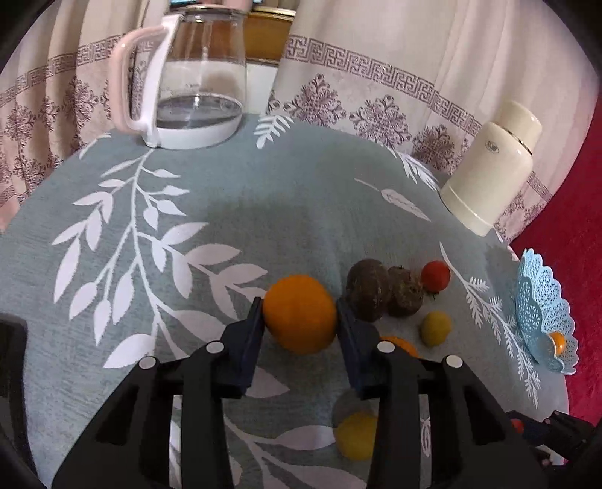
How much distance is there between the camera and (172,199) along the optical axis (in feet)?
0.579

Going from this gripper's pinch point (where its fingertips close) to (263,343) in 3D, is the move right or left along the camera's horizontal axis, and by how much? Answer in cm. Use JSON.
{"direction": "left", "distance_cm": 2.0}

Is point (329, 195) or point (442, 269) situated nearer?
point (442, 269)

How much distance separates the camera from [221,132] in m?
0.258

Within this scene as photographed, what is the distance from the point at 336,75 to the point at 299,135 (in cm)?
18.7

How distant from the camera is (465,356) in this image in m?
0.147

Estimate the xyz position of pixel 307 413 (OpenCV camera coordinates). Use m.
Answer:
(0.005, 0.090, 0.102)

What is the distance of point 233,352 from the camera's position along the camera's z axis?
77mm

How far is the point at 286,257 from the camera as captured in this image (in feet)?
0.564

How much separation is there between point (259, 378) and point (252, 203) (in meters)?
0.145

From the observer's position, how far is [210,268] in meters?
0.147

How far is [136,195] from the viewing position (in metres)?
0.167

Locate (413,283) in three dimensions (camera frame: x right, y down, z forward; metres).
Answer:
(0.087, 0.028, 0.160)

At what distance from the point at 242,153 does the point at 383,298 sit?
0.750 ft

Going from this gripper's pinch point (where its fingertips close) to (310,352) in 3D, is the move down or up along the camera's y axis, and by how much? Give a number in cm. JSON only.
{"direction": "down", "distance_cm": 1.8}

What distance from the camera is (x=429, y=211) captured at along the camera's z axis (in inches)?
11.43

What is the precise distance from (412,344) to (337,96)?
459mm

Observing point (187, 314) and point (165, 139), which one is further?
point (165, 139)

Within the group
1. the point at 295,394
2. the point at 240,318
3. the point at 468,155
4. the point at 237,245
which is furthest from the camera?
the point at 468,155

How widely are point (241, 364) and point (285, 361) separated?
0.055 meters

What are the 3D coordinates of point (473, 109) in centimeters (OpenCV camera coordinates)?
(43.5, -34.0, 37.2)

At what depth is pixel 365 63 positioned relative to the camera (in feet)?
1.127

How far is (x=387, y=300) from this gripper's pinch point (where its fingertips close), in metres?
0.057

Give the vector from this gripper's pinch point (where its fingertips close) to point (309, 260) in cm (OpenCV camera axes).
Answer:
(0.9, -2.4, 4.5)

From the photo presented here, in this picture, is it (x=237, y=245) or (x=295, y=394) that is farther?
(x=237, y=245)

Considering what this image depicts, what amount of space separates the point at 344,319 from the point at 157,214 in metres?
0.160

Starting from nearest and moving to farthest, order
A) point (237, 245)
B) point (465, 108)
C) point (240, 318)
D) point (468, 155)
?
1. point (240, 318)
2. point (237, 245)
3. point (468, 155)
4. point (465, 108)
